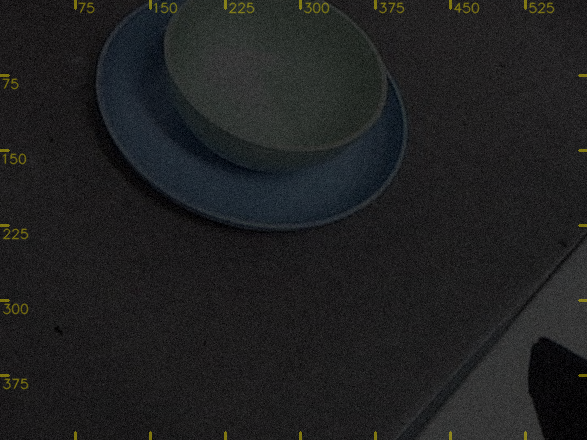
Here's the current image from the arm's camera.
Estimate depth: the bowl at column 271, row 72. Approximately 50.2 cm
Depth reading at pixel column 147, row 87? Approximately 46.8 cm
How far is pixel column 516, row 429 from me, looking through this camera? Approximately 41.8 cm
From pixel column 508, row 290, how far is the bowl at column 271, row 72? Approximately 20.9 cm
